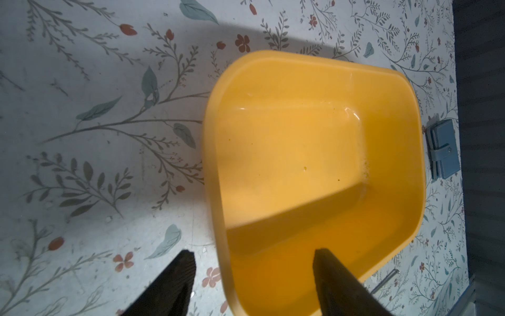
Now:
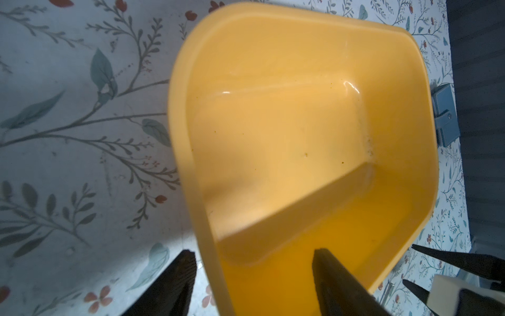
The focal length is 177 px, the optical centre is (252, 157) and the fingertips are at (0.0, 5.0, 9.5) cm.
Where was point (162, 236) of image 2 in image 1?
[177, 219]
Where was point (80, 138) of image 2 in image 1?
[128, 133]
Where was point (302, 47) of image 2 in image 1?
[307, 80]
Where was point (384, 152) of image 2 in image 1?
[378, 175]
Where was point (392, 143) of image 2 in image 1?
[385, 168]
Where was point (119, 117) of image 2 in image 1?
[157, 120]
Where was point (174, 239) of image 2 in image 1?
[186, 224]
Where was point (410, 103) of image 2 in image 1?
[402, 134]
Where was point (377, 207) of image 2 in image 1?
[367, 224]
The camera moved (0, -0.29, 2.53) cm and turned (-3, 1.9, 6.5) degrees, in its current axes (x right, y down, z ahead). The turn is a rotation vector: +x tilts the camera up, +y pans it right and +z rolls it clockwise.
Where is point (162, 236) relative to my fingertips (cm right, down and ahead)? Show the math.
Match in image 1: (177, 219)
Lens distortion: small
Without the rotation = (177, 219) rotated by (3, -1.9, -6.5) degrees = (178, 218)
Parallax in y = 218 - 236 = -18 px
Pixels from centre = 218 - 157 = 61 px
Depth = (focal length * move down - pixels from centre * move ahead) / parallax = (177 * (-0.29) - 61 * 2.53) / (-18) = (-51.33 - 154.33) / (-18) = -205.66 / (-18) = 11.4 cm
Right of the camera ≈ -5.8 cm
Down from the camera ≈ 4.7 cm
Offset = (right, down, depth) - fingertips = (-5.8, 4.7, 11.4) - (0.0, 5.0, 9.5) = (-5.8, -0.3, 1.9) cm
Would closing now pinch that exact spot? no
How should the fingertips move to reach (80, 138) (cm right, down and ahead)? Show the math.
Match in image 1: (128, 133)
Lens distortion: small
Without the rotation = (128, 133) rotated by (3, -1.9, -6.5) degrees = (116, 138)
Parallax in x = 116 - 80 = 36 px
Pixels from centre = 116 - 252 = -136 px
Depth = (focal length * move right - pixels from centre * move ahead) / parallax = (177 * 0 - (-136) * 2.53) / 36 = (0 - (-344.08)) / 36 = 344.08 / 36 = 9.6 cm
Right of the camera = (x - centre x) * depth / focal length = (80 - 252) * 9.6 / 177 = -9.3 cm
Down from the camera = (y - centre y) * depth / focal length = (138 - 157) * 9.6 / 177 = -1.0 cm
Offset = (right, down, depth) - fingertips = (-9.3, -1.0, 9.6) - (0.0, 5.0, 9.5) = (-9.3, -6.0, 0.1) cm
Would closing now pinch that exact spot? no
